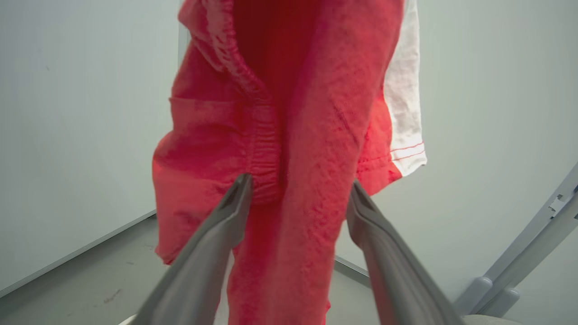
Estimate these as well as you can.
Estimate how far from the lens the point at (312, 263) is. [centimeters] Roughly 9.6 cm.
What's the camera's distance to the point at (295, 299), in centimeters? It's roughly 10.1 cm from the lens.
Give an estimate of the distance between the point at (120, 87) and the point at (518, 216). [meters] I get 0.942 m.
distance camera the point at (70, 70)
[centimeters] It's 38.3 cm away.
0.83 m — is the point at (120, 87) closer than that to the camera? Yes.
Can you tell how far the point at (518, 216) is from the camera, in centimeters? Around 48.1 cm.
